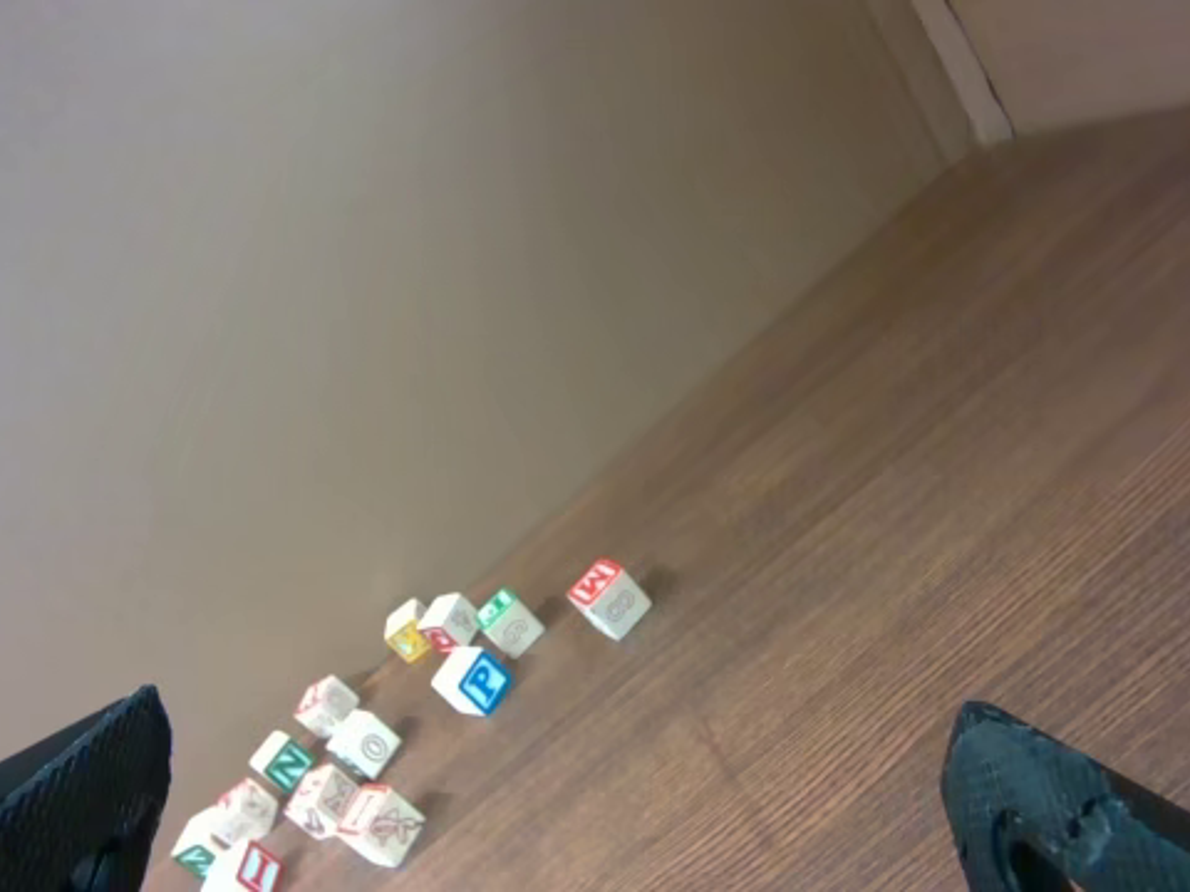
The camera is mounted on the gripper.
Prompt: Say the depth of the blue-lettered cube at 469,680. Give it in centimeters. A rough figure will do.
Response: 49 cm

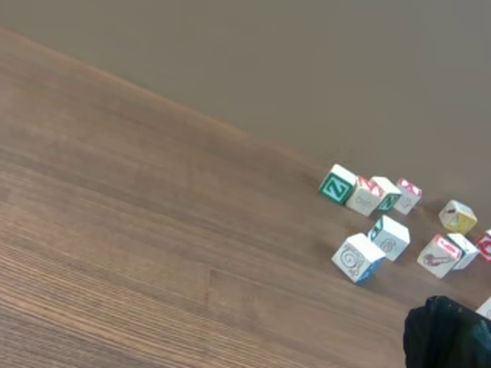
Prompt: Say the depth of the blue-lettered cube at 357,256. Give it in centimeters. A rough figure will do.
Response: 45 cm

